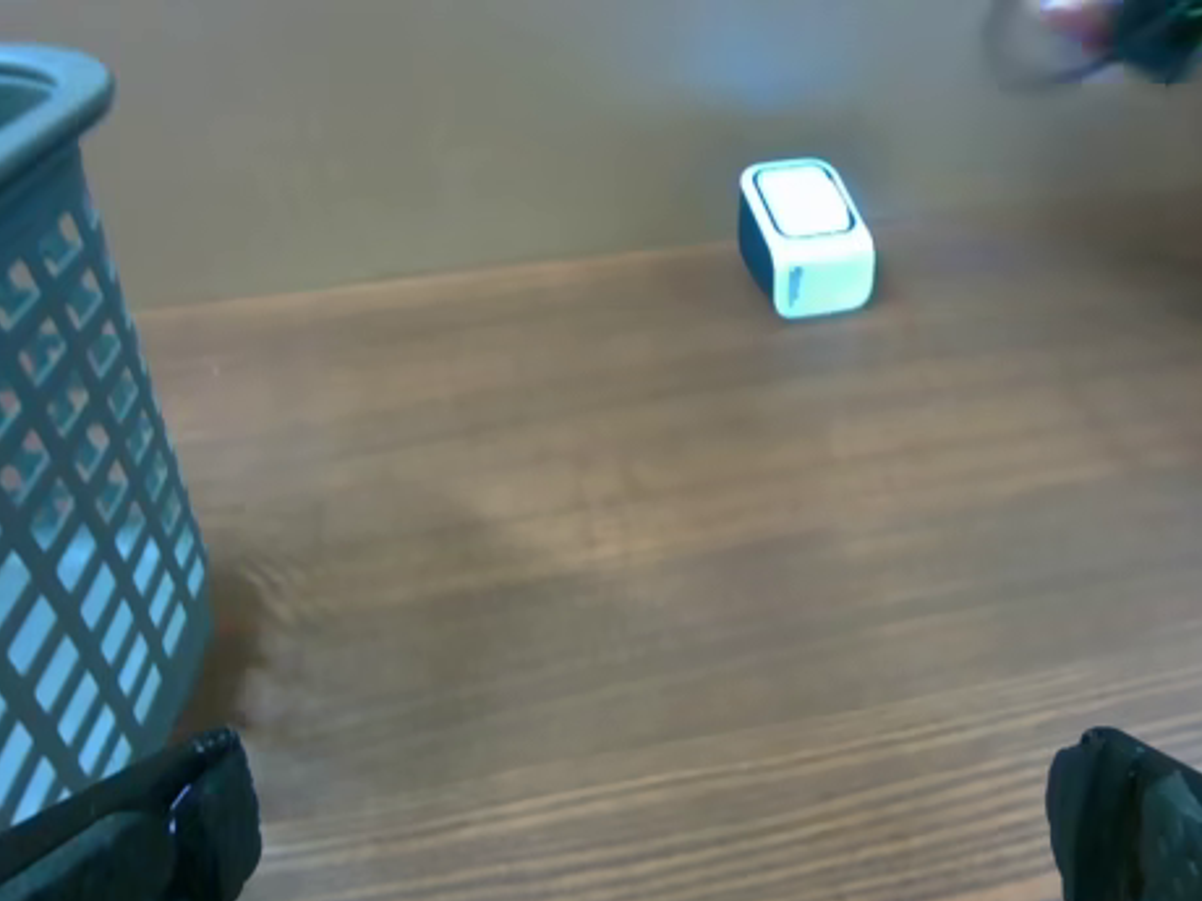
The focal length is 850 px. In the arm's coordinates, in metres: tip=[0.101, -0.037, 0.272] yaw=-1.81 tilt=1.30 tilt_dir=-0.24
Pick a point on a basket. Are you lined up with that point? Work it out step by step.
Basket: at (16, 549)
Where the gripper would land if lowered straight down: below the image
Gap right in the image ≈ -0.213 m
Gap up in the image ≈ 0.139 m
Image right, in the arm's axes = (cos(yaw), sin(yaw)) = (cos(-1.81), sin(-1.81)) = (-0.237, -0.972)
Image up, in the arm's axes = (-sin(yaw), cos(yaw)) = (0.972, -0.237)
Move = gap right × image right + gap up × image up = -0.213 × (-0.237, -0.972) + 0.139 × (0.972, -0.237) = (0.186, 0.174) m
Target = tip + move = (0.101, -0.037) + (0.186, 0.174) = (0.287, 0.137) m
Distance to move = √(0.186² + 0.174²) = 0.255 m
Lined up (within 0.02 m)? 0.255 ≥ 0.02, so no
